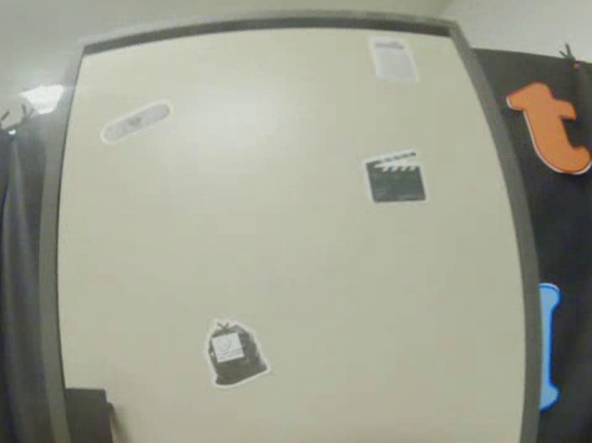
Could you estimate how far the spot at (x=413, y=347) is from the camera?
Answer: 266mm
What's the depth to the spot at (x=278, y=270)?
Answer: 281mm
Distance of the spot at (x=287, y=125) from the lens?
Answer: 315mm
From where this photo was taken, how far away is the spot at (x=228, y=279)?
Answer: 278mm
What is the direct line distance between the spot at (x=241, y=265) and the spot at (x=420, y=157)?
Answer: 168mm
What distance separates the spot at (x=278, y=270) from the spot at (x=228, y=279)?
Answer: 35mm
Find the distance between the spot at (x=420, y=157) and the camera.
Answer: 310mm
